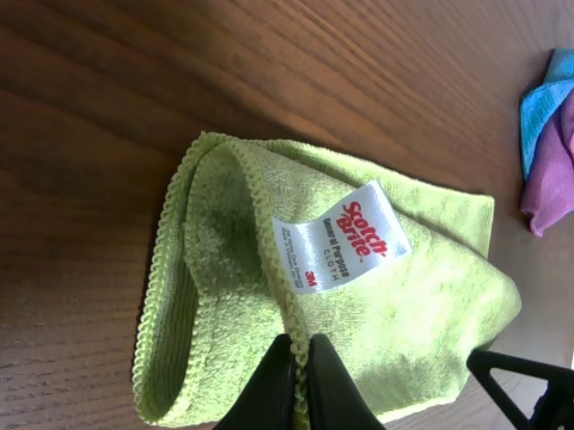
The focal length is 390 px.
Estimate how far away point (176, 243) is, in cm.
12.9
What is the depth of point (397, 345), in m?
0.222
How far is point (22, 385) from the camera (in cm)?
10.6
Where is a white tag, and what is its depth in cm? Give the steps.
Position in the image: (334, 246)
Endpoints: (329, 209), (355, 277)
Apparent size = sqrt((355 - 329)**2 + (277 - 209)**2) = 73 px
True size ~ 2.7 cm
Depth = focal length * true size / apparent size = 390 * 2.7 / 73 = 14.4 cm
